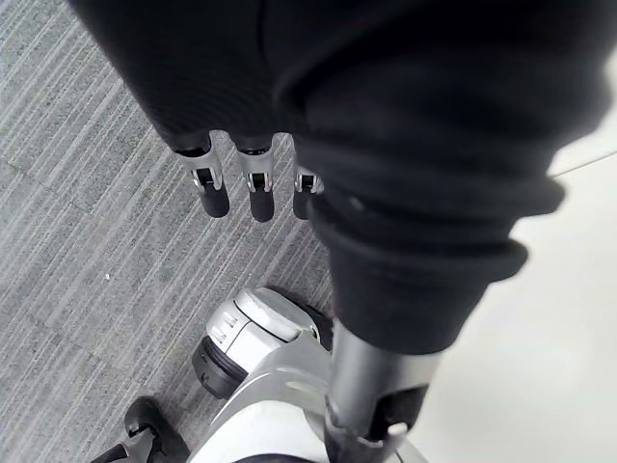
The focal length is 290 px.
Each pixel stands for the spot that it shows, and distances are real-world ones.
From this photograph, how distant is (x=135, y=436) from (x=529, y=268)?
25.82 inches

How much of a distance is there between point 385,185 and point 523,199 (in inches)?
1.15

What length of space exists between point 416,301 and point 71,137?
733mm

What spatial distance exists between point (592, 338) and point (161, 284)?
2.008 ft

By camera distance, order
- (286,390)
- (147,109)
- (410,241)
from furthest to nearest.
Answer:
(286,390), (147,109), (410,241)

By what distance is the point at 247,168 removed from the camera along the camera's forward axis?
0.164 meters

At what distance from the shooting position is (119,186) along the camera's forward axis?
22.32 inches

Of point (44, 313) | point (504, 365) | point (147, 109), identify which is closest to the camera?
point (147, 109)

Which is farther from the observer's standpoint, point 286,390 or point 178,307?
point 178,307

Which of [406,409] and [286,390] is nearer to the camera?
[406,409]

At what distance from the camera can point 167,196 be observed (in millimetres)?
574

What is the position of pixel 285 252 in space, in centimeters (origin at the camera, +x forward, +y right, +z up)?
(58.4, -6.4, -2.4)

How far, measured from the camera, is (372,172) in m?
0.061

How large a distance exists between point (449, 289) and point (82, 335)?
27.09 inches

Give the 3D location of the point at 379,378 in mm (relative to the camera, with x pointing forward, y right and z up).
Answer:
(79, 17, -38)

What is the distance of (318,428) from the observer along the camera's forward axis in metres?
0.139

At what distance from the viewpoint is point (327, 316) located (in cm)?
58.6

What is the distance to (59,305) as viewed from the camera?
0.539 meters

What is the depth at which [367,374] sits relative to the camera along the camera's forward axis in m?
0.080

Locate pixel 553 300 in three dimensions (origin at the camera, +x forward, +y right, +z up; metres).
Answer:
(0.270, 0.218, -0.056)

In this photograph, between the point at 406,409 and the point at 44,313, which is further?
the point at 44,313

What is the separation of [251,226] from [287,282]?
134 mm

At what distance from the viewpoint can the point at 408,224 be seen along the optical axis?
0.063 metres
